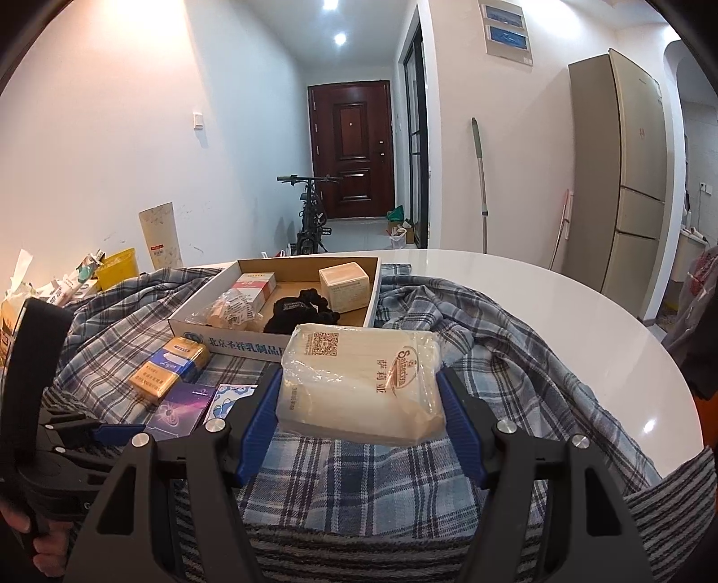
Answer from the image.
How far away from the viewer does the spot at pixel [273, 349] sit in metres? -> ~0.26 meters
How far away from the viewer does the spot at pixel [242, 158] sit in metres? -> ~1.62 meters
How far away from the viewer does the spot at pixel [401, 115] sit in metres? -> ~2.86 meters
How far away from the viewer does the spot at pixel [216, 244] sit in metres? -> ~1.39 meters
